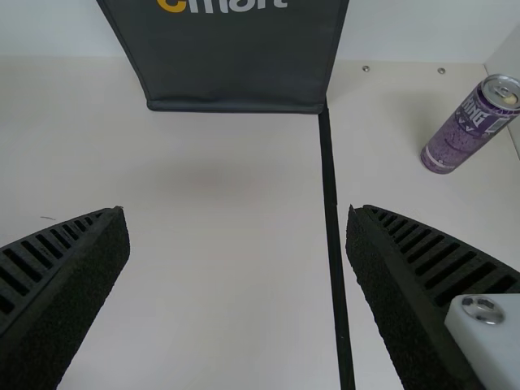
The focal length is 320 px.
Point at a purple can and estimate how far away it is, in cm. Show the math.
Location: (467, 129)
Edge pixels: (458, 107), (488, 141)
Size in the image = √((488 - 458)² + (141 - 107)²) = 45 px
Actual size ≈ 5.7 cm
Distance = focal length × actual size / size in the image = 320 × 5.7 / 45 = 40.5 cm
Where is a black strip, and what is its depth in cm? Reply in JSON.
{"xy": [331, 212], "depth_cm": 46.4}
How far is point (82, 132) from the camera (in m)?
0.518
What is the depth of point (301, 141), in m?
0.515
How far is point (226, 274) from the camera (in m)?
0.425
